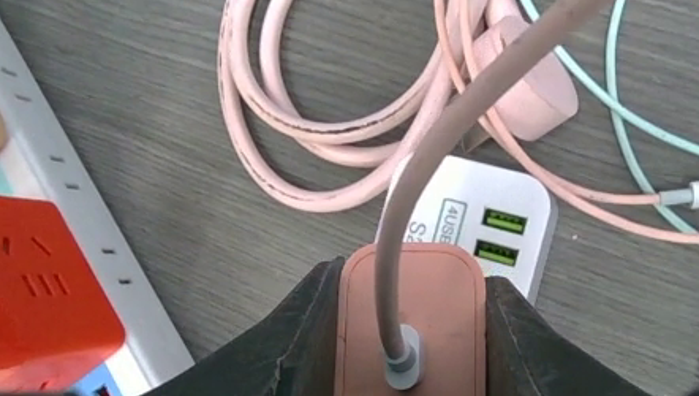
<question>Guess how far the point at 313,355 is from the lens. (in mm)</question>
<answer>106 millimetres</answer>
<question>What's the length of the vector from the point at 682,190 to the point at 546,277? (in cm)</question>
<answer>5.1 centimetres</answer>
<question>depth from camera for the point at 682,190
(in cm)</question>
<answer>20.0 centimetres</answer>
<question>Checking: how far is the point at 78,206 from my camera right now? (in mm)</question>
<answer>259 millimetres</answer>
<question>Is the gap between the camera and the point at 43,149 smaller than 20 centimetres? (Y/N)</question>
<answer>N</answer>
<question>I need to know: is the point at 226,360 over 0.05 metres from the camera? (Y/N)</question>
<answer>Y</answer>
